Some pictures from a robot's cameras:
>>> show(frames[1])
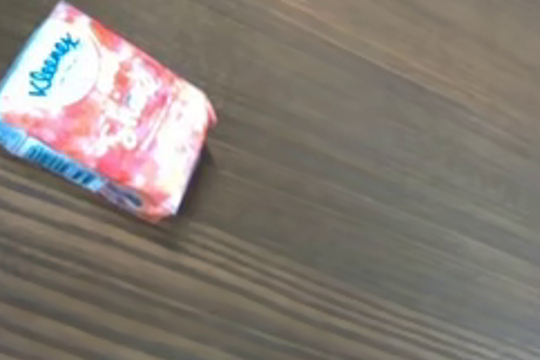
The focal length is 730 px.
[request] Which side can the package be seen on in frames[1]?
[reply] Left.
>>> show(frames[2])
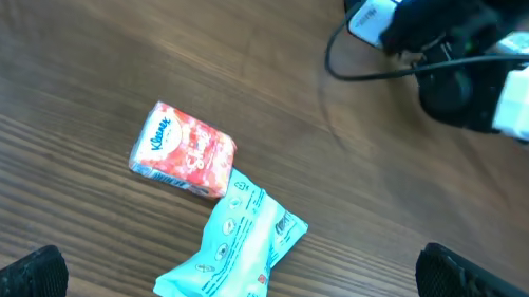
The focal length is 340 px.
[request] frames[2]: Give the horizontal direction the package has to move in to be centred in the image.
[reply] Right.
